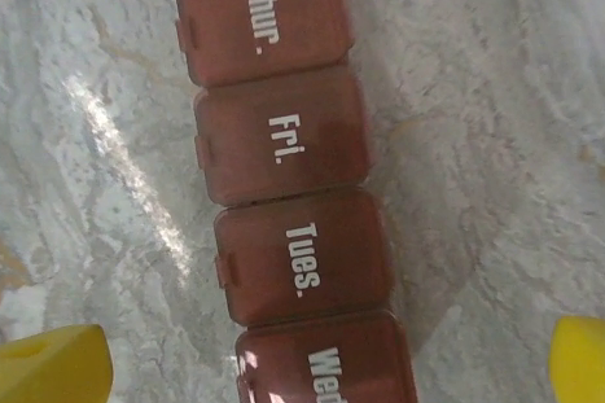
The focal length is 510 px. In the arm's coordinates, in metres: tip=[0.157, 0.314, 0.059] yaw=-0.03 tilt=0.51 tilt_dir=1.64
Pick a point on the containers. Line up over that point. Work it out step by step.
Containers: at (290, 200)
Where the gripper would land: (335, 312)
Offset right in the picture ~ -0.010 m
Offset up in the picture ~ 0.026 m
Picture right, in the arm's axes = (cos(yaw), sin(yaw)) = (cos(-0.03), sin(-0.03)) = (1.000, -0.030)
Picture up, in the arm's axes = (-sin(yaw), cos(yaw)) = (0.030, 1.000)
Move = offset right * picture right + offset up * picture up = -0.010 * (1.000, -0.030) + 0.026 * (0.030, 1.000) = (-0.009, 0.026) m
Goal = tip + move = (0.157, 0.314) + (-0.009, 0.026) = (0.148, 0.340) m
Length of the move = sqrt((-0.009)**2 + 0.026**2) = 0.028 m
Lined up to begin with (within 0.02 m)? 0.028 >= 0.02, so no
